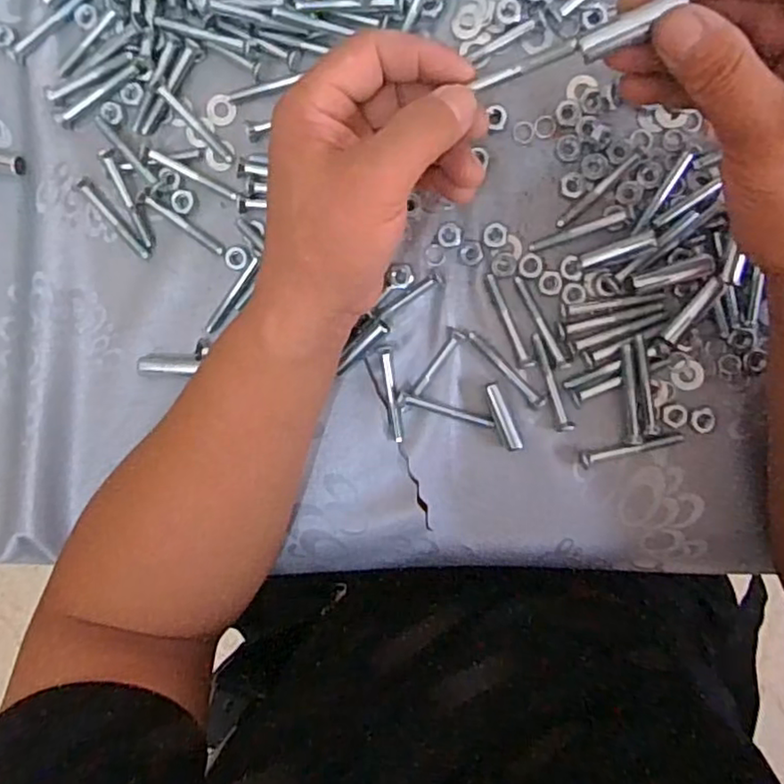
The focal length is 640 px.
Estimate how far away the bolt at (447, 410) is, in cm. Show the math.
Edge pixels: (399, 397), (494, 424)
True size ~ 5.5 cm
Apparent size = sqrt((494 - 399)**2 + (424 - 397)**2) = 99 px
Distance = focal length * true size / apparent size = 640 * 5.5 / 99 = 35.6 cm
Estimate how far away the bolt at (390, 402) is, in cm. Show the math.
Edge pixels: (384, 348), (397, 444)
True size ~ 5.5 cm
Apparent size = sqrt((397 - 384)**2 + (444 - 348)**2) = 97 px
Distance = focal length * true size / apparent size = 640 * 5.5 / 97 = 36.3 cm
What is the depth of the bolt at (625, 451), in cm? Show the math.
Edge pixels: (579, 461), (682, 434)
True size ~ 5.9 cm
Apparent size = sqrt((682 - 579)**2 + (461 - 434)**2) = 106 px
Distance = focal length * true size / apparent size = 640 * 5.9 / 106 = 35.6 cm
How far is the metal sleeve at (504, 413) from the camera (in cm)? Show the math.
Edge pixels: (487, 384), (517, 451)
True size ~ 4.1 cm
Apparent size = sqrt((517 - 487)**2 + (451 - 384)**2) = 73 px
Distance = focal length * true size / apparent size = 640 * 4.1 / 73 = 35.9 cm
